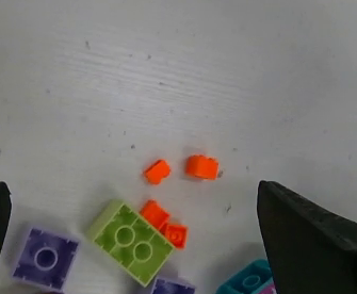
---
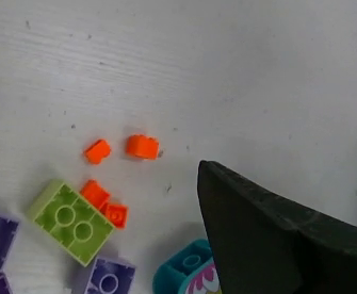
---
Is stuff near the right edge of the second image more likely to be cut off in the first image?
yes
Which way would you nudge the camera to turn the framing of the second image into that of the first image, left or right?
left
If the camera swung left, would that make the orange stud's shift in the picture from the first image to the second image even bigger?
no
